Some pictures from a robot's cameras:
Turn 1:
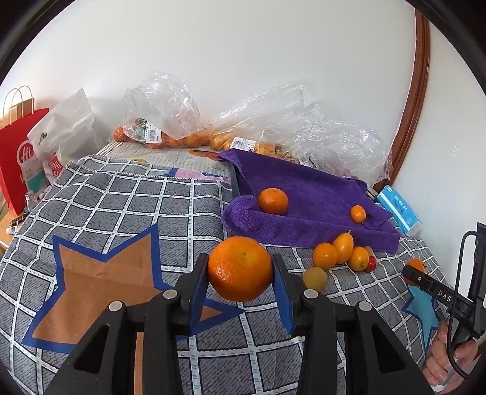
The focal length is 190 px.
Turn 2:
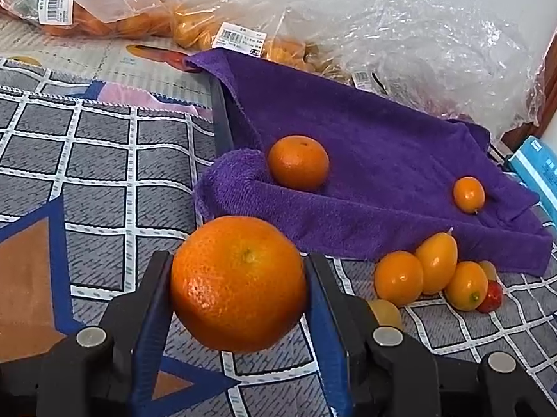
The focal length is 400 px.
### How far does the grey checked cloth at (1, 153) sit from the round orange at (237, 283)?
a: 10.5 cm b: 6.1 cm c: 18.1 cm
c

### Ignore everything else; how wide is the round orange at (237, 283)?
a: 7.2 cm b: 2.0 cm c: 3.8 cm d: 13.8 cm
c

